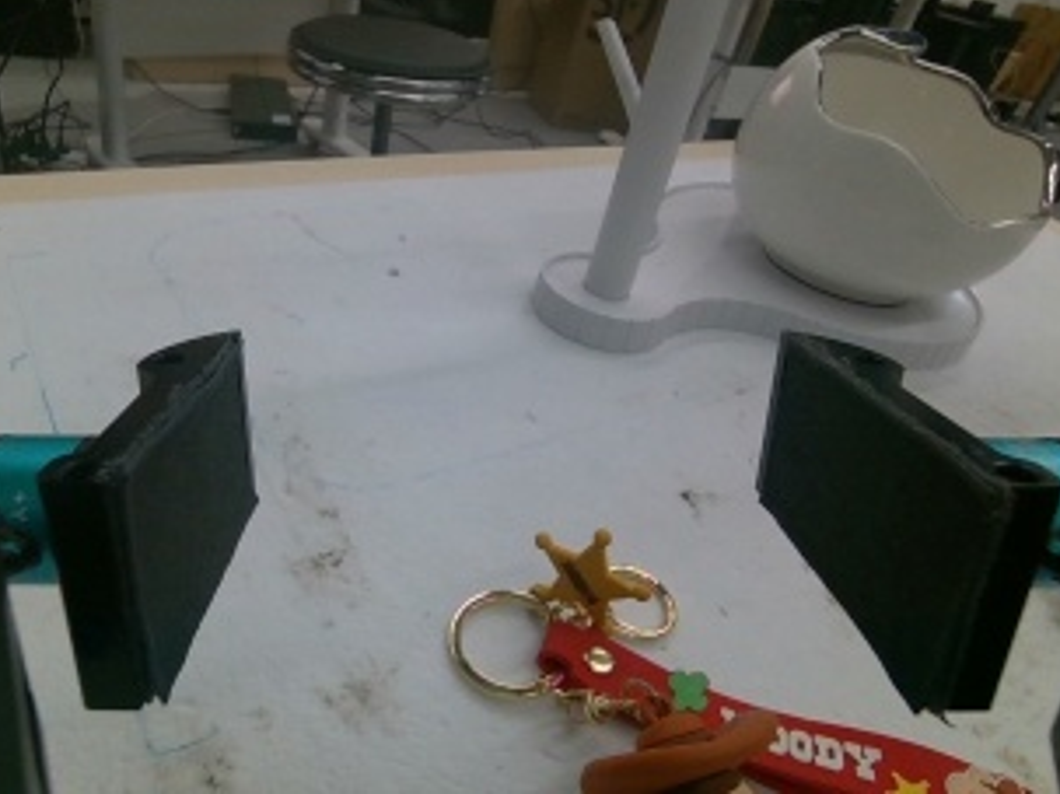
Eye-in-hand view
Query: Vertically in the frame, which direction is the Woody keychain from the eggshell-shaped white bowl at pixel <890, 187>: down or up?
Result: down
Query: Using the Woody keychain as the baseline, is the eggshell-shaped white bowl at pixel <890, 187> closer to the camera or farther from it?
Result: farther
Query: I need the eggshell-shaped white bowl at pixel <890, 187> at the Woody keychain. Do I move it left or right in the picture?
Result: left
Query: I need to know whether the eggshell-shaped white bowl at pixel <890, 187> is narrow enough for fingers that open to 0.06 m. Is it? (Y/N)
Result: N.
